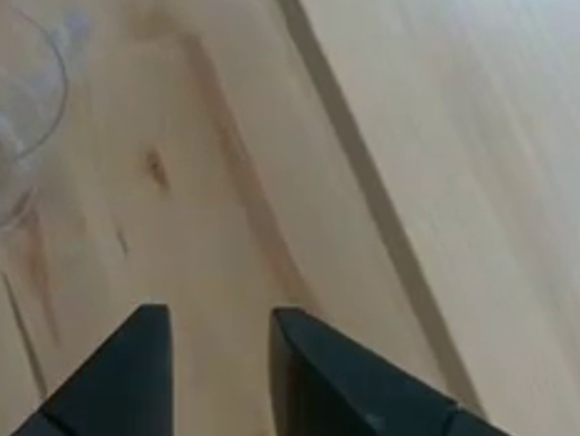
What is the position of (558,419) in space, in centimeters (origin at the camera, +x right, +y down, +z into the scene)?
(7.3, 5.6, 23.6)

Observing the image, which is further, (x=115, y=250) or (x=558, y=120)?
(x=115, y=250)

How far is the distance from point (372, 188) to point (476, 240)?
3.4 centimetres

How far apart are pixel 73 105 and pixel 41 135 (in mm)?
23

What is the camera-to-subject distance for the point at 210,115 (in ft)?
1.325

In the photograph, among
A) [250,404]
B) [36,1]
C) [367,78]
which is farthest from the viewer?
[36,1]

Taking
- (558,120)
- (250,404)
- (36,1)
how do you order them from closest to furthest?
(558,120), (250,404), (36,1)

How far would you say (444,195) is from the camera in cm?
24.9

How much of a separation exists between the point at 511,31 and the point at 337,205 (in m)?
0.148

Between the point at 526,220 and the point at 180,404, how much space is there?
0.167m

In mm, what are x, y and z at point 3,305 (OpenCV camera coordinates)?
(-122, 38, 333)

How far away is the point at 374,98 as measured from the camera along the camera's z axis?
0.253m

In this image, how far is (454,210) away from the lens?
0.816 feet

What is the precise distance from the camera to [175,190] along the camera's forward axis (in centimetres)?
38.2

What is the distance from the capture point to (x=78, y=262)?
35.2 cm

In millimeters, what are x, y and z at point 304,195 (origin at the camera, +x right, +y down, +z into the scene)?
(6, -11, 406)

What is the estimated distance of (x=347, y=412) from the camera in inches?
3.17

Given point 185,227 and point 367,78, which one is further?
point 185,227

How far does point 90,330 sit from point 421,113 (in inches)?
6.79

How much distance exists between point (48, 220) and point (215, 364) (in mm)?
99

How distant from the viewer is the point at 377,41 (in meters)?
0.262

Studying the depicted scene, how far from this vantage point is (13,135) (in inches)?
14.24

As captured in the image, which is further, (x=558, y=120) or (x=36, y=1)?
(x=36, y=1)
